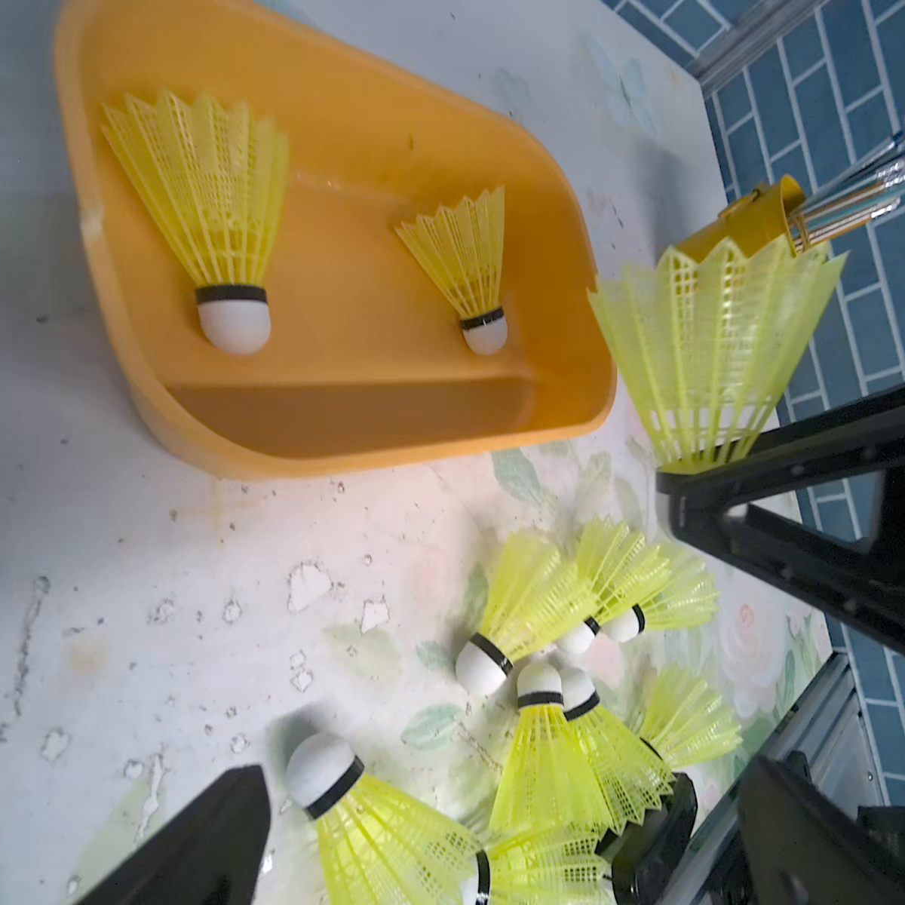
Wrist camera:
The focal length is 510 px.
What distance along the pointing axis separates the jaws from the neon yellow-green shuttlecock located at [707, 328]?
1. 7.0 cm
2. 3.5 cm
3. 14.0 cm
1.
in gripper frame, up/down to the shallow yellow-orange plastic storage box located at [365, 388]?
1.1 cm up
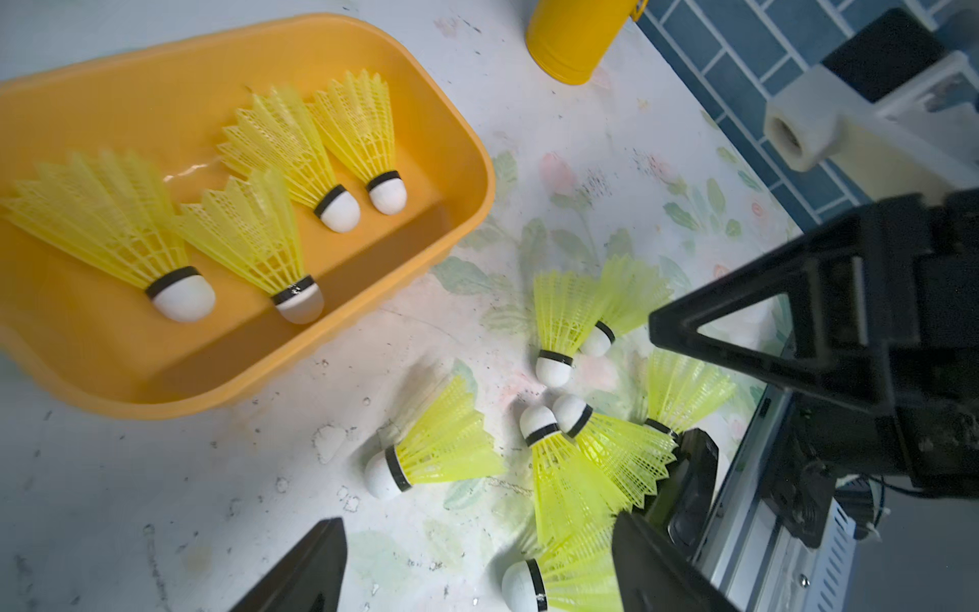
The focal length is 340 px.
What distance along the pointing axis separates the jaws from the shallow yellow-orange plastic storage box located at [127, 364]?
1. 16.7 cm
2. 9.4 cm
2.
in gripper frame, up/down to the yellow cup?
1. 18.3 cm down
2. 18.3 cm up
2.
